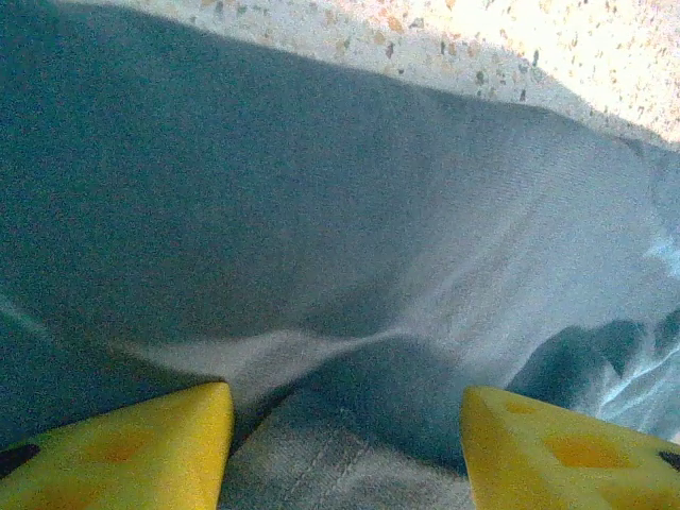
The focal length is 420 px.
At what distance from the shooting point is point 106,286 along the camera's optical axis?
0.071 metres

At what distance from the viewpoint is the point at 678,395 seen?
0.337 meters

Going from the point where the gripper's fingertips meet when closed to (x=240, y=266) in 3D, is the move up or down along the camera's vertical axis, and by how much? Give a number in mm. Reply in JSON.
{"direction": "up", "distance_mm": 32}

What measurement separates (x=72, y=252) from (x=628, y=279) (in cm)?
24.1

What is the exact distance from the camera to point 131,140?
67 mm

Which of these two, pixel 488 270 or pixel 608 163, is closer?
pixel 488 270

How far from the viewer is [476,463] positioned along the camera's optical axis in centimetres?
8.4

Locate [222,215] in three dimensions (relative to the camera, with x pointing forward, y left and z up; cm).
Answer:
(7.8, 2.2, 0.7)

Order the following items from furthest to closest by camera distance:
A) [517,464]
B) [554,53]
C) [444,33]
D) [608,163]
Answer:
[608,163]
[554,53]
[444,33]
[517,464]

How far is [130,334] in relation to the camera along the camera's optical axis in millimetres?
75

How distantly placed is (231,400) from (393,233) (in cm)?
5.4

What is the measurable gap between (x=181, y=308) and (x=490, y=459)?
65 mm

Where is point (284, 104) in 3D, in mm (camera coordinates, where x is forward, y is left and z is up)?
(82, 11, 30)

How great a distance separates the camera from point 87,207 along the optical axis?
66 mm

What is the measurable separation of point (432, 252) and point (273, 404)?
0.057 meters

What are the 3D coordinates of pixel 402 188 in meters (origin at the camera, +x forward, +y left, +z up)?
(0.102, -0.015, 0.016)

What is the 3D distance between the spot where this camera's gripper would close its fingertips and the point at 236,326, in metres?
0.030

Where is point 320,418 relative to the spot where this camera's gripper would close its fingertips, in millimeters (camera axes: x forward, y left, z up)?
(7, 6, -5)

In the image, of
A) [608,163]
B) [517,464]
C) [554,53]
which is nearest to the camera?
[517,464]

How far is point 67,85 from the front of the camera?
2.41 inches

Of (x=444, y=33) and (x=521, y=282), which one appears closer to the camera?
(x=444, y=33)

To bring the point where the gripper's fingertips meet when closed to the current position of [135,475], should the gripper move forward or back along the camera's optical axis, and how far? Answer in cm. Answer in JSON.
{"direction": "back", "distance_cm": 3.6}

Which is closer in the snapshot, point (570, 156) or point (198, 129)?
point (198, 129)

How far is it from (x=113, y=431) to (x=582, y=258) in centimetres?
17.8

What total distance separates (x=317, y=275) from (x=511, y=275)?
0.268 feet

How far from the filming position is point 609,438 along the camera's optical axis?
67mm

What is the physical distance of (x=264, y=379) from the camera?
9.6 centimetres
